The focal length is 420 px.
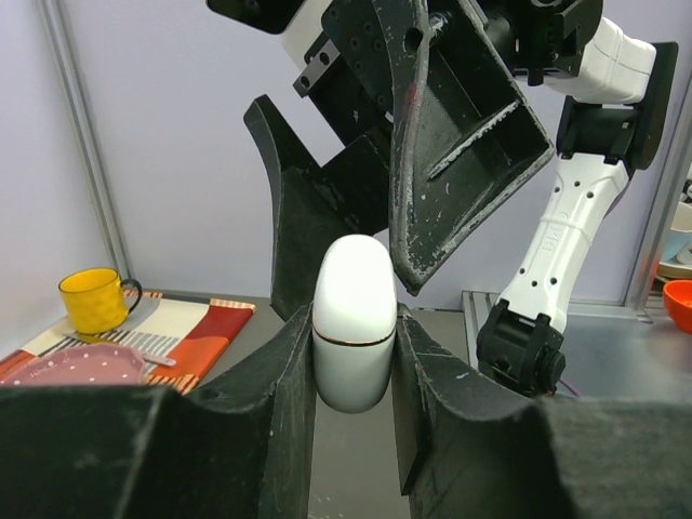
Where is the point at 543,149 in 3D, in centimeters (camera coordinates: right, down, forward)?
(7.0, -4.1, 15.4)

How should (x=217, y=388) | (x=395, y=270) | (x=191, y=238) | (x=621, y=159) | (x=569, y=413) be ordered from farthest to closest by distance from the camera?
(x=191, y=238) > (x=621, y=159) > (x=395, y=270) > (x=217, y=388) > (x=569, y=413)

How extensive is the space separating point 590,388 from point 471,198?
545 mm

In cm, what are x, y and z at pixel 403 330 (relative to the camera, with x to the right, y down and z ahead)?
(1.4, 1.9, 11.7)

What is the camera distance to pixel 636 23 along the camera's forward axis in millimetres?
591

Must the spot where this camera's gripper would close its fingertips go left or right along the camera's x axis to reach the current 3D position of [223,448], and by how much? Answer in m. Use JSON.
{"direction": "left", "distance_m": 0.016}

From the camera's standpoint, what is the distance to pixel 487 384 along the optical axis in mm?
82

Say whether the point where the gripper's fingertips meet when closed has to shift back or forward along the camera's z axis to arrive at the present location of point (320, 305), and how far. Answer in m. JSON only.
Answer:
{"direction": "back", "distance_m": 0.041}

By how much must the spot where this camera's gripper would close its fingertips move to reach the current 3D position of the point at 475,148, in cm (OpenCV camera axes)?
(4.4, -5.9, 0.3)

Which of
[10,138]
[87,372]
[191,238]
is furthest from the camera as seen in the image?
[191,238]

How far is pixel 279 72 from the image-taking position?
0.702 m

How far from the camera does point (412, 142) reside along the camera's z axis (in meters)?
0.134

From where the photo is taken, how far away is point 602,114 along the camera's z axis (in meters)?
0.454

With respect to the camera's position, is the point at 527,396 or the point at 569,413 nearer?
the point at 569,413

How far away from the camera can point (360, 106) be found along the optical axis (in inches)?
8.63

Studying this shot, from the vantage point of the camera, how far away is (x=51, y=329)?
0.711 meters

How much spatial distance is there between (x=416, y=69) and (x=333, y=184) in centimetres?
11.0

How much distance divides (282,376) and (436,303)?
0.775 metres

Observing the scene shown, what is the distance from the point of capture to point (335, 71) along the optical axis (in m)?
0.211

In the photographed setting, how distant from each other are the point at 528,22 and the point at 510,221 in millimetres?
525

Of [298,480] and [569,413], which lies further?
[298,480]

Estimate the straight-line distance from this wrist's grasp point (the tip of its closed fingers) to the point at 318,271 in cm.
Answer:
7.2

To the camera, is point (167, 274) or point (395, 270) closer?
point (395, 270)

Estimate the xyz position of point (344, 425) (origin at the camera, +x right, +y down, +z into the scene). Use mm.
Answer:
(-9, 205, 524)

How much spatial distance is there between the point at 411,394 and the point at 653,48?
48.9 centimetres

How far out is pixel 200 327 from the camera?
0.714m

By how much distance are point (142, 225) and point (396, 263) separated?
0.880 meters
